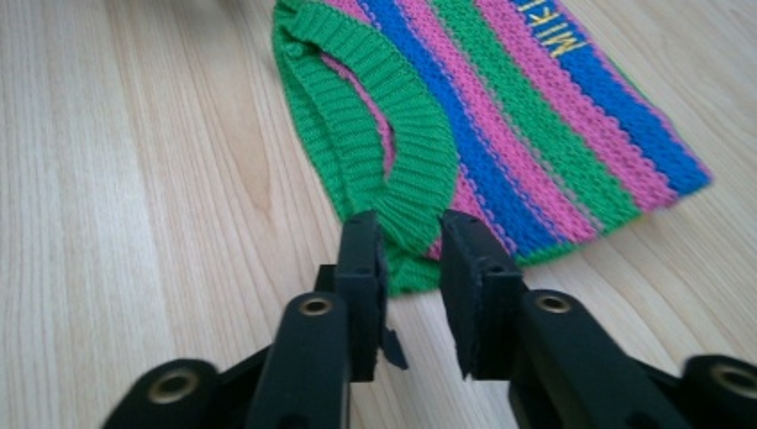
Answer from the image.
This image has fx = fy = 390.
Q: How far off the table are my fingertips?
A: 31 mm.
